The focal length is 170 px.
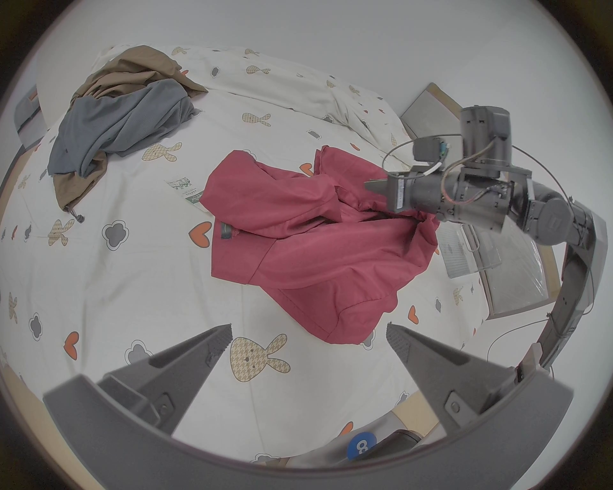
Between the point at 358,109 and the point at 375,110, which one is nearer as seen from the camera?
the point at 358,109

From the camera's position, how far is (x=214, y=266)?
20.3 centimetres

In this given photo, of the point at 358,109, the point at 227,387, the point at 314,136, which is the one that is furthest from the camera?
the point at 358,109

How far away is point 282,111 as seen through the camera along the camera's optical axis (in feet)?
1.42

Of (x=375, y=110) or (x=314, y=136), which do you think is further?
(x=375, y=110)

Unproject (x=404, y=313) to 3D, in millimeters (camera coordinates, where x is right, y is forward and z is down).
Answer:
(208, 306, 143)

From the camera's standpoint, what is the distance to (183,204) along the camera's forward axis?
0.734ft

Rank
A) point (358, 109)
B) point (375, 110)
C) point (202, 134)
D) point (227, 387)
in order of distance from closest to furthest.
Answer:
point (227, 387) < point (202, 134) < point (358, 109) < point (375, 110)

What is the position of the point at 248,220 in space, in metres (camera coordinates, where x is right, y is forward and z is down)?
(-0.072, 0.201, -0.031)

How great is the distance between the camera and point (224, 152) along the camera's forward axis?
29.0cm

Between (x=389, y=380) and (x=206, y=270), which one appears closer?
(x=206, y=270)

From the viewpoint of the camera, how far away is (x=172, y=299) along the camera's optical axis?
0.17 metres

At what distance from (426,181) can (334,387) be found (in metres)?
0.33

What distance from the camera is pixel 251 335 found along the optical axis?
7.78 inches

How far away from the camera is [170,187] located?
0.22 metres

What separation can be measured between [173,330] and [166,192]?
214 mm

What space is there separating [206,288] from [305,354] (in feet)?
0.54

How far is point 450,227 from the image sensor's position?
0.58 metres

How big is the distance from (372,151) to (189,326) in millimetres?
690

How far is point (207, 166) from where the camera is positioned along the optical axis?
10.43 inches

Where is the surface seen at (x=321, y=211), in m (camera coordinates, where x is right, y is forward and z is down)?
(0.021, 0.219, -0.046)

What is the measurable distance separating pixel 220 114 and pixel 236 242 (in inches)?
14.90

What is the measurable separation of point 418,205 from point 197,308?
1.093 ft
